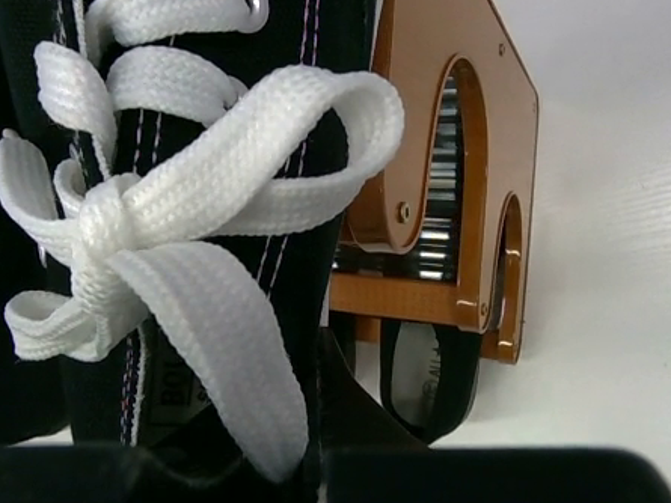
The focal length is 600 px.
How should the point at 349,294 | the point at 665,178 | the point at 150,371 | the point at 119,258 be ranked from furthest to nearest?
the point at 665,178 → the point at 349,294 → the point at 150,371 → the point at 119,258

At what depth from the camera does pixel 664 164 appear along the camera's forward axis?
1.311ft

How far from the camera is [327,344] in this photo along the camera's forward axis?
5.01 inches

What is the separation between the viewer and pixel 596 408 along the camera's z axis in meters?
0.415

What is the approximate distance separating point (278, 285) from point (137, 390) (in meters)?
0.033

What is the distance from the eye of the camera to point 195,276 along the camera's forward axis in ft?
0.272

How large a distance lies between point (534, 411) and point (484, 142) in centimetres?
23.8

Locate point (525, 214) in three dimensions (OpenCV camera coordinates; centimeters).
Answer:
(12.8, -2.5, 40.4)

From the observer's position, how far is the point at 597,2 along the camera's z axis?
1.372ft

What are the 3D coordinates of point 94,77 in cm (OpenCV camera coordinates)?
(-4.0, -2.9, 9.9)

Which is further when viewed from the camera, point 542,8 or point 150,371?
point 542,8

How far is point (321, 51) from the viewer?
0.113 metres

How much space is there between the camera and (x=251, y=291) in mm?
86

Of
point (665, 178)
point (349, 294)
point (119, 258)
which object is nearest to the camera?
point (119, 258)

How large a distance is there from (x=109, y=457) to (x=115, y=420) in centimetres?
9.0

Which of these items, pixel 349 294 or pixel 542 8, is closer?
pixel 349 294

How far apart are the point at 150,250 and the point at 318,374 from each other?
4.0 centimetres

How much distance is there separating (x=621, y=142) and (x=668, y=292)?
0.349 feet

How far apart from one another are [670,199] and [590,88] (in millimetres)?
94

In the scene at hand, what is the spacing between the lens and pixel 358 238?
0.571 ft

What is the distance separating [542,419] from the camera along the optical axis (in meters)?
0.430

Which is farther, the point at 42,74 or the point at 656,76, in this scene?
the point at 656,76

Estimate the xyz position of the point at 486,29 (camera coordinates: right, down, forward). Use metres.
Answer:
(0.067, -0.099, 0.267)
